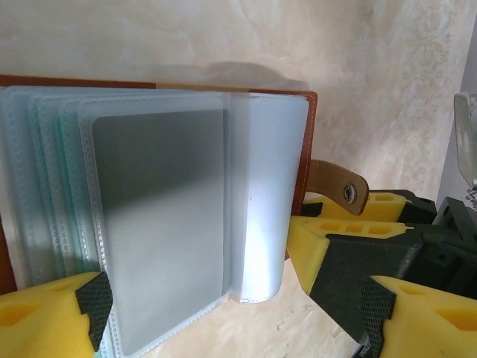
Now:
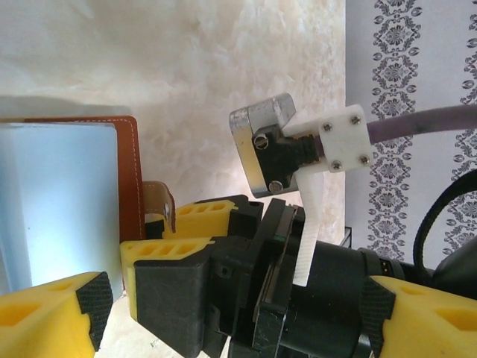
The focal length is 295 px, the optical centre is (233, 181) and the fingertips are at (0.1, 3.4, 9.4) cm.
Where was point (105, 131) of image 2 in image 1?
[304, 105]
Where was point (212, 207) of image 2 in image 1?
[376, 198]
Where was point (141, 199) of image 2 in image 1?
[307, 177]
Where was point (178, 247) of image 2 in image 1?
[368, 228]
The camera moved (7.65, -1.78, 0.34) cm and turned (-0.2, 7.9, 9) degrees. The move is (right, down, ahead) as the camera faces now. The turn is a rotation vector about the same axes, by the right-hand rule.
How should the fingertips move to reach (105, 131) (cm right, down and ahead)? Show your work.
Same point in image 1: (304, 105)
Lens distortion: small
Without the rotation = (304, 105) rotated by (0.2, -7.9, -9) degrees = (250, 99)
Shift in x = 250 − 105 = 145 px
Pixels from centre = 250 − 233 = 17 px
Depth = (focal length × move right − pixels from centre × move ahead) / shift = (295 × 7.65 − 17 × 0.34) / 145 = (2256.75 − 5.78) / 145 = 2250.97 / 145 = 15.5 cm
Right of the camera = (x − centre x) × depth / focal length = (105 − 233) × 15.5 / 295 = -6.7 cm
Down from the camera = (y − centre y) × depth / focal length = (131 − 181) × 15.5 / 295 = -2.6 cm
Offset = (right, down, depth) − fingertips = (-6.7, -2.6, 15.5) − (0.1, 3.4, 9.4) = (-6.8, -6.0, 6.1) cm
Would closing now pinch that exact spot? no
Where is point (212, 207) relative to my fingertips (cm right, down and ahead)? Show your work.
Same point in image 1: (376, 198)
Lens distortion: small
Without the rotation = (376, 198) rotated by (0.2, -7.9, -9) degrees = (330, 178)
Shift in x = 330 − 212 = 118 px
Pixels from centre = 330 − 233 = 97 px
Depth = (focal length × move right − pixels from centre × move ahead) / shift = (295 × 7.65 − 97 × 0.34) / 118 = (2256.75 − 32.98) / 118 = 2223.77 / 118 = 18.8 cm
Right of the camera = (x − centre x) × depth / focal length = (212 − 233) × 18.8 / 295 = -1.3 cm
Down from the camera = (y − centre y) × depth / focal length = (207 − 181) × 18.8 / 295 = 1.7 cm
Offset = (right, down, depth) − fingertips = (-1.3, 1.7, 18.8) − (0.1, 3.4, 9.4) = (-1.4, -1.7, 9.4) cm
Would closing now pinch that exact spot? no
